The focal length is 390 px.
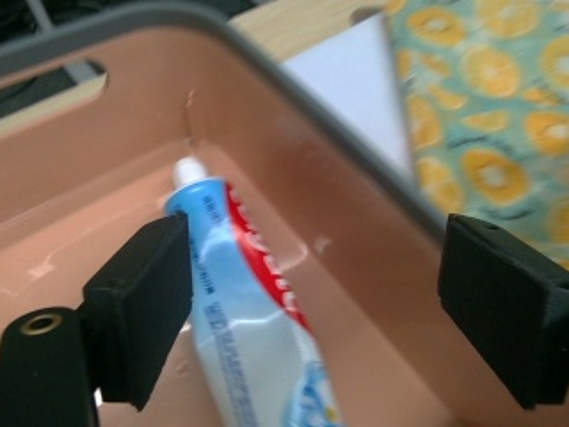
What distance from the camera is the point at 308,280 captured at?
0.207m

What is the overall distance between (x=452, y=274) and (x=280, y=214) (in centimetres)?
13.8

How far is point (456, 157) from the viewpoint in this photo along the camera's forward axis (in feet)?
0.835

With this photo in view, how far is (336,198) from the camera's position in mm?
169

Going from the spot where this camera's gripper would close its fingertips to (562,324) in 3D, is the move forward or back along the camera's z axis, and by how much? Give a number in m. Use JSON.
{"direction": "back", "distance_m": 0.047}

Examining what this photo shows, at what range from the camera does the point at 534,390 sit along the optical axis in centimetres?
6.9

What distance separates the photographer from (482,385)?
0.484 ft

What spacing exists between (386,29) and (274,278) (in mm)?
263

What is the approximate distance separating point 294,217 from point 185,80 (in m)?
0.097

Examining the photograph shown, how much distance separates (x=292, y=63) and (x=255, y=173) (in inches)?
5.11

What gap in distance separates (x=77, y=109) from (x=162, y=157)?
58 millimetres

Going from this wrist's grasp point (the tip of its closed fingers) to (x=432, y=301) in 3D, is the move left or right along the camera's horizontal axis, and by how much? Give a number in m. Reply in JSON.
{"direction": "right", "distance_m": 0.048}

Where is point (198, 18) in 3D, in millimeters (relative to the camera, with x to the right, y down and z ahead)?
(-42, -94, 185)

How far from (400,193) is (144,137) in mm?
159

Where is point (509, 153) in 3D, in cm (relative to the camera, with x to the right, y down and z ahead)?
(15.2, -4.0, 26.1)

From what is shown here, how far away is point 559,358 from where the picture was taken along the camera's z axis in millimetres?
68

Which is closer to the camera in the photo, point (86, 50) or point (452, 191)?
point (86, 50)

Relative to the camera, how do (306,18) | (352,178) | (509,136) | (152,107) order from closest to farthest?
(352,178) < (152,107) < (509,136) < (306,18)

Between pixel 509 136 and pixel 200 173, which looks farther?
pixel 509 136

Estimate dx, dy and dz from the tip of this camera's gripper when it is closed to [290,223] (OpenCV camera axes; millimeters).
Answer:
(-5, -2, 103)

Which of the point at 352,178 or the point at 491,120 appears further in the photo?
the point at 491,120

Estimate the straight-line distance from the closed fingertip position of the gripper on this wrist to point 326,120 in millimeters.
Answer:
60

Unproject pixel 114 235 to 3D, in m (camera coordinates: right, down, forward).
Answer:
(-0.095, 0.012, 0.214)

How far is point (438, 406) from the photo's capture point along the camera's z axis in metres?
0.179

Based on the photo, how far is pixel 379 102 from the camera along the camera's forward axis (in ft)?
0.942

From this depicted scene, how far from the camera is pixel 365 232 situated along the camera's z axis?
163mm

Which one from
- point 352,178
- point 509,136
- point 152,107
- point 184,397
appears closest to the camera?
point 352,178
